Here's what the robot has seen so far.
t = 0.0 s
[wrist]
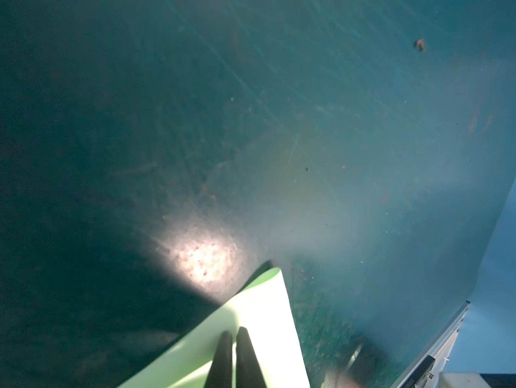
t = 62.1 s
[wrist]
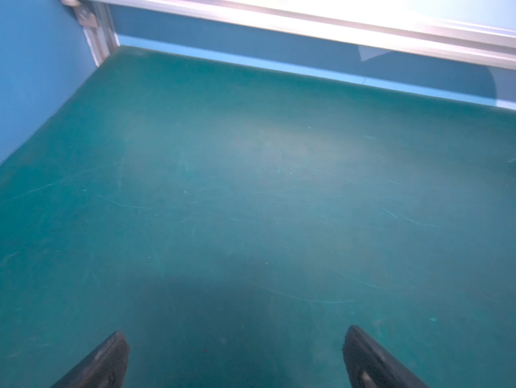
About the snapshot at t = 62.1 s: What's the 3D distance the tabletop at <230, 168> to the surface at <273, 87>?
approximately 6.6 inches
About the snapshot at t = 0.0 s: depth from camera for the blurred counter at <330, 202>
approximately 4.5 inches
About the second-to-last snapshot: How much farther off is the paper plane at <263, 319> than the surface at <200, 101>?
approximately 1.6 inches
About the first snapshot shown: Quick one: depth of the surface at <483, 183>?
approximately 11.6 inches
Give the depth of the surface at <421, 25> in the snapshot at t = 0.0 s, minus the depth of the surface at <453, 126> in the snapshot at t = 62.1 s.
-8.6 inches
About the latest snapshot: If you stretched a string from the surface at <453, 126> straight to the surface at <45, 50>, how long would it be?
approximately 21.6 inches
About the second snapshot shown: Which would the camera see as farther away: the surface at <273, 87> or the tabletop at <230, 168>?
the surface at <273, 87>
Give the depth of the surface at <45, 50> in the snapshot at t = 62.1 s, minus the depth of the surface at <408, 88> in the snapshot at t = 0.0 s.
4.5 inches
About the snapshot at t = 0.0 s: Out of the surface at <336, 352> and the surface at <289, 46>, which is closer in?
the surface at <289, 46>
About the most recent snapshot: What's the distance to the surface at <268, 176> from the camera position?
approximately 9.0 inches
